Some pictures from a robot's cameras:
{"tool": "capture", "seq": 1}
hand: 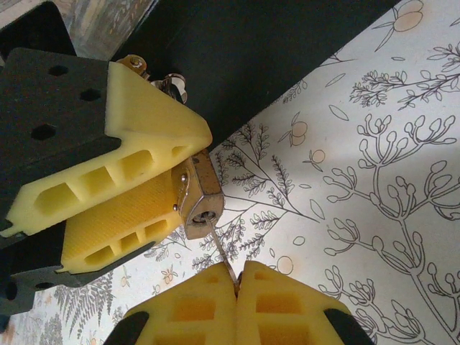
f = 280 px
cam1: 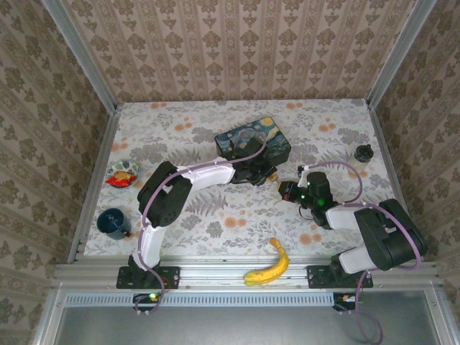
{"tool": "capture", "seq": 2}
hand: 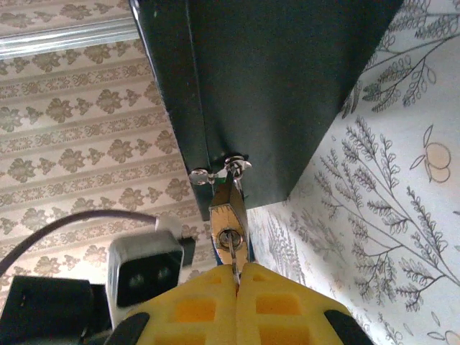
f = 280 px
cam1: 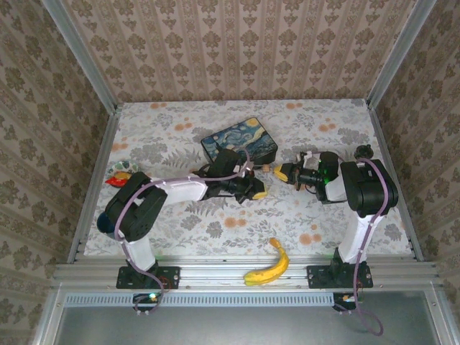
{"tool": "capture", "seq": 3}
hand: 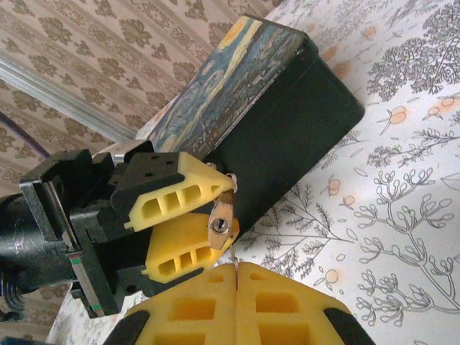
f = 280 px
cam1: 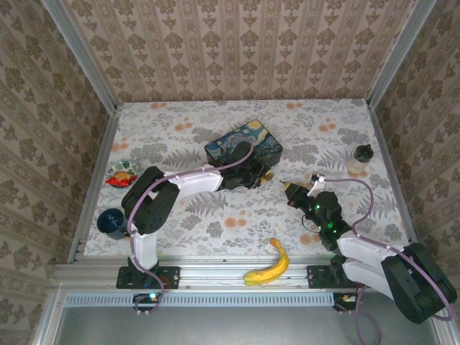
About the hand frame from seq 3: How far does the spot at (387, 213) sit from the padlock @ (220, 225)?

About 4.2 inches.

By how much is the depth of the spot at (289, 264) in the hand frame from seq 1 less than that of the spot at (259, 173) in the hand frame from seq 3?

3.9 inches.

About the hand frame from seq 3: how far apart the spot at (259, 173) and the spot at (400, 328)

About 5.3 inches.

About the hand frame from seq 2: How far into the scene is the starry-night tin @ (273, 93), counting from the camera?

About 4.6 inches.

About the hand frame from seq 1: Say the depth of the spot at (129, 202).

About 4.3 inches.

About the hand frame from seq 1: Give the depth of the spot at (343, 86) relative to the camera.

About 5.4 inches.

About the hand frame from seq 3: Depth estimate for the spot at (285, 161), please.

About 9.1 inches.

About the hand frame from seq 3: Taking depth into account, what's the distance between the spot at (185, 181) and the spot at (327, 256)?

About 4.5 inches.

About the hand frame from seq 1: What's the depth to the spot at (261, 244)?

About 5.8 inches.

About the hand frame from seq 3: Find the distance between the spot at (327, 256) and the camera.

About 7.7 inches.

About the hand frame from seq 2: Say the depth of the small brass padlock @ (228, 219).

About 4.0 inches.

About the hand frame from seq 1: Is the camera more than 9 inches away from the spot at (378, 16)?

No.

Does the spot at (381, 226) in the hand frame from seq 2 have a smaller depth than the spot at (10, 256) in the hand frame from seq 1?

No.

